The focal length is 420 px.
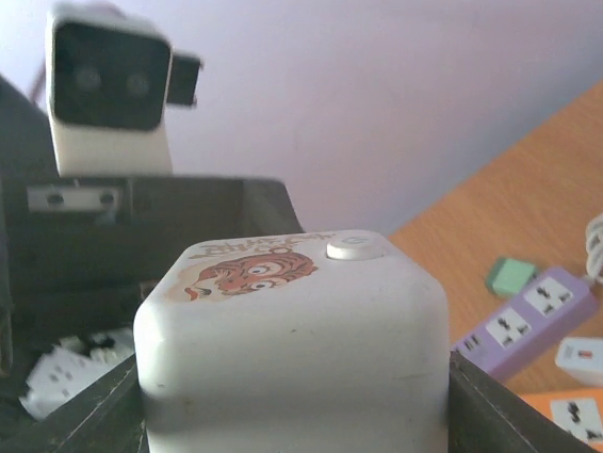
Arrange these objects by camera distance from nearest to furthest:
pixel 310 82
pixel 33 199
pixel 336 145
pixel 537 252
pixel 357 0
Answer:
pixel 33 199
pixel 537 252
pixel 357 0
pixel 310 82
pixel 336 145

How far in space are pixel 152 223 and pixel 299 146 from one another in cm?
47.3

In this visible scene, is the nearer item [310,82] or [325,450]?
[325,450]

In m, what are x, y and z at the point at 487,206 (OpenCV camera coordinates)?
(0.256, -0.028, 0.577)

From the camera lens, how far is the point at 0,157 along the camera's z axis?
0.206 meters

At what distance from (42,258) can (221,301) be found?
0.443 feet

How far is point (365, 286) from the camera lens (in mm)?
72

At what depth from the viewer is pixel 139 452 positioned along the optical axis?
0.261 ft

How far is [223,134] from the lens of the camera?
24.12 inches

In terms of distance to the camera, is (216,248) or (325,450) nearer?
(325,450)

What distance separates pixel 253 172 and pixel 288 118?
9.9 centimetres

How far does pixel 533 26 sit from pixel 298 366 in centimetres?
68.9

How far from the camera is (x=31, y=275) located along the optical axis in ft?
0.550

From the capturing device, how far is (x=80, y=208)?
17.3 cm

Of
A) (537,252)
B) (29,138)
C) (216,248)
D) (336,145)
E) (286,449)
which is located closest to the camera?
(286,449)

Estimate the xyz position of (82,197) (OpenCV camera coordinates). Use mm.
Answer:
(-91, -12, 172)

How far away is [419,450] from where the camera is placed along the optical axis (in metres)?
0.075

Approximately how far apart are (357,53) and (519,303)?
14.97 inches

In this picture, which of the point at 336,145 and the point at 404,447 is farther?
the point at 336,145

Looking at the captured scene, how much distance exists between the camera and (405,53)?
58.6 centimetres

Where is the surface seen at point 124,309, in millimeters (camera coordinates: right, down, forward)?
(-76, 36, 179)

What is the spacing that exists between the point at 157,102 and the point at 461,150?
596 millimetres

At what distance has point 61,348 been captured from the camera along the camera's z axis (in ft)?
0.558
